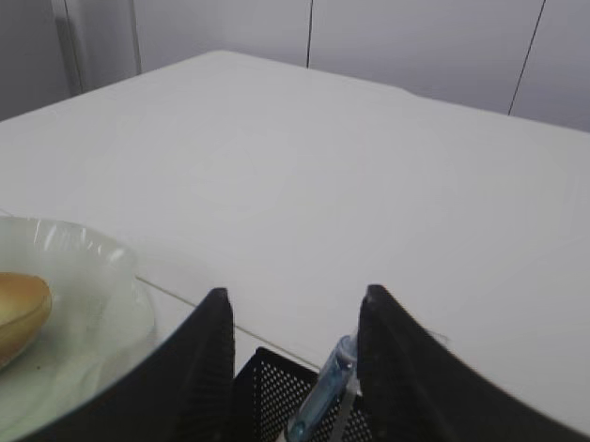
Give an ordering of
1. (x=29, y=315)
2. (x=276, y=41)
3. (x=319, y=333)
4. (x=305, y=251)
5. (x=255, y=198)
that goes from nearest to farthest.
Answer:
1. (x=29, y=315)
2. (x=319, y=333)
3. (x=305, y=251)
4. (x=255, y=198)
5. (x=276, y=41)

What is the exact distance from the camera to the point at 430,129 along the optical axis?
2.134 ft

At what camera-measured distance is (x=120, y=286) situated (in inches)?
12.58

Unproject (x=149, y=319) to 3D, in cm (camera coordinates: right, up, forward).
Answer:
(-10.8, -7.3, 34.8)

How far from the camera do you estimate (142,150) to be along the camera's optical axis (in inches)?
22.89

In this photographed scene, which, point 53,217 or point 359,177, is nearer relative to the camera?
point 53,217

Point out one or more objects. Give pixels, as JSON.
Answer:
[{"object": "clear blue pen-like stick", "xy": [320, 395]}]

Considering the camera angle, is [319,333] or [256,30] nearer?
[319,333]

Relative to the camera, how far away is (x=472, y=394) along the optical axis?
72mm

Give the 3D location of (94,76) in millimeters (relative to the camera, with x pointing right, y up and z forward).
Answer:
(-519, 375, 1193)

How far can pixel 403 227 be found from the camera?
456 millimetres

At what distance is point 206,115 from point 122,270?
395mm

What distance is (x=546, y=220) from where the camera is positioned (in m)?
0.47

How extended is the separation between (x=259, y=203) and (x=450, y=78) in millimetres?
472

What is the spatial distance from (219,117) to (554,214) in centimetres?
44.9

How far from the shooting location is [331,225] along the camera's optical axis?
1.494 feet

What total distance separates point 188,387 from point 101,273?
29.1 cm

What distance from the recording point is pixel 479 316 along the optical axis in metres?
0.36
